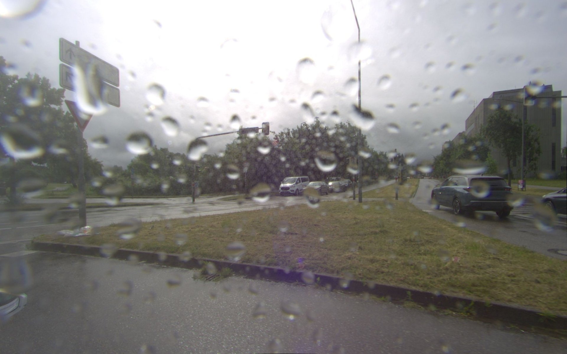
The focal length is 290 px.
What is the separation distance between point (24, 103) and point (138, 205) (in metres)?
9.39

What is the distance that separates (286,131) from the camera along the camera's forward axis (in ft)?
123

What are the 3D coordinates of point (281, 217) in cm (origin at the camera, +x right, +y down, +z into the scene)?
(-7, 121, 1043)

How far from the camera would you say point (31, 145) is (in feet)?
67.0

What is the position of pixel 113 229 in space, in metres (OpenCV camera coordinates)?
(-4.87, 1.29, 8.30)

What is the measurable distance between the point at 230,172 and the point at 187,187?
7267 mm

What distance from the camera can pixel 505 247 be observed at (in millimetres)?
5806

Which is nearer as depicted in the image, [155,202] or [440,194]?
[440,194]

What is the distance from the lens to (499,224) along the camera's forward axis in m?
10.0

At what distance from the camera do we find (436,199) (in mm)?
14493

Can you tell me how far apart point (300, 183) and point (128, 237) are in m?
25.7

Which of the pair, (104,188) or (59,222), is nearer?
(59,222)

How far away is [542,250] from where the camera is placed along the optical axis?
6204mm

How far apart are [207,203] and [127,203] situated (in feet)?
20.3

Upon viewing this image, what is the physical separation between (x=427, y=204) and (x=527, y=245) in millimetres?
10698

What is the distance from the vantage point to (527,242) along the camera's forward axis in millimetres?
7097

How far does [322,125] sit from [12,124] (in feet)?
118

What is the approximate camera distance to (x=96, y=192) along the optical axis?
34.5 meters

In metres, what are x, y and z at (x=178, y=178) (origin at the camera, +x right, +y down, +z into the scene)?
(-11.99, -0.45, 33.11)

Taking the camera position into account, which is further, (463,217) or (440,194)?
(440,194)

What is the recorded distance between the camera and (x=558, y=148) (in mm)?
79303

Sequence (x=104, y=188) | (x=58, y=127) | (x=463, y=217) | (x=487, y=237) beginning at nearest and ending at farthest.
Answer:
(x=487, y=237), (x=463, y=217), (x=58, y=127), (x=104, y=188)

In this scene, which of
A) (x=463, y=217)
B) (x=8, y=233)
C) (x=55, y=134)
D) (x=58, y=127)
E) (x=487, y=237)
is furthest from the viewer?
(x=58, y=127)
